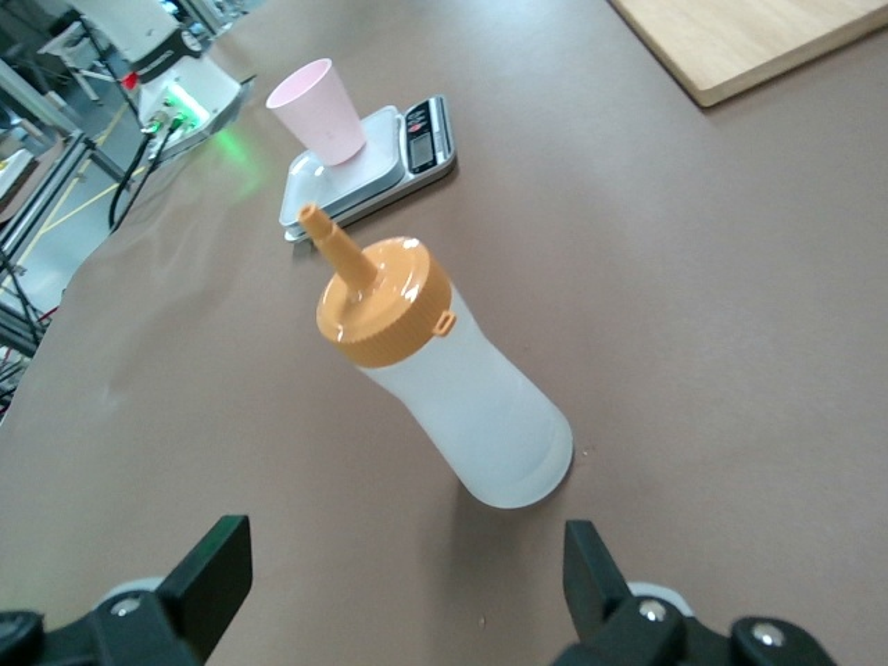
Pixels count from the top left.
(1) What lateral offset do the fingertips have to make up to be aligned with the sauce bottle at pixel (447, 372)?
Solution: right: 11 millimeters
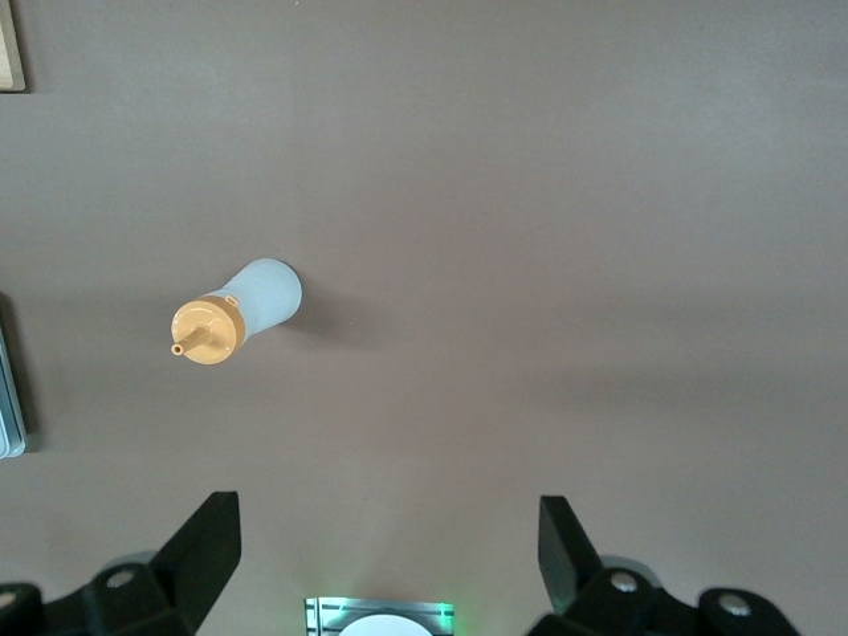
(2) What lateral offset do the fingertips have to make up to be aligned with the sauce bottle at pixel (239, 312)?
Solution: left: 139 millimeters
